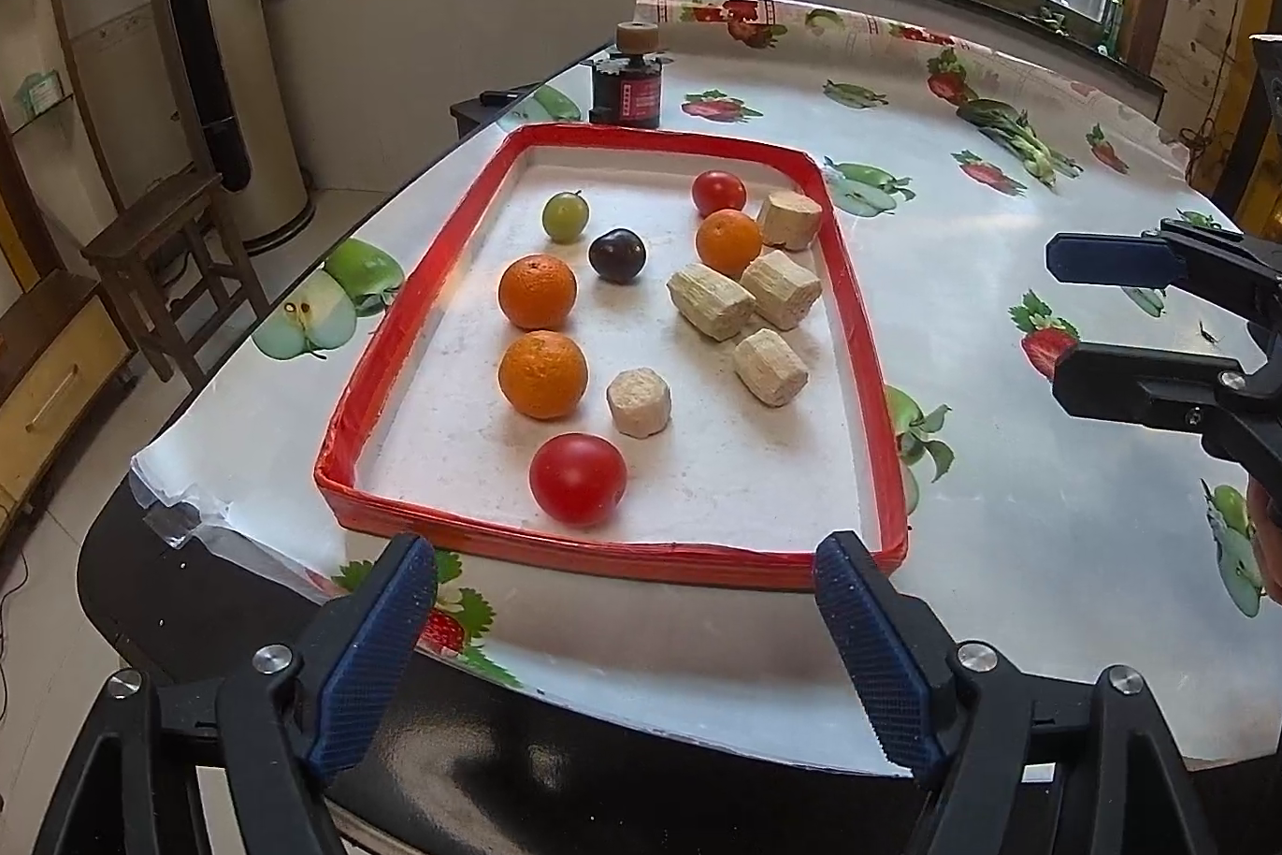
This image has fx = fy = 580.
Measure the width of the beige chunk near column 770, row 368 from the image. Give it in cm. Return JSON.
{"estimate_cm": 3.1}
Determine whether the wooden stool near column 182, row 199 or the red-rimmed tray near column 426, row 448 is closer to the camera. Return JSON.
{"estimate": "red-rimmed tray"}
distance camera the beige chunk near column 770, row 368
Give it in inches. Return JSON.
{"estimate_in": 9.0}
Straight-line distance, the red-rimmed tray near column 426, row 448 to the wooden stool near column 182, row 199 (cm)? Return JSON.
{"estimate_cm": 141.4}
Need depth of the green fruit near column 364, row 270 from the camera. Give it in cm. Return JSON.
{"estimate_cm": 28.6}
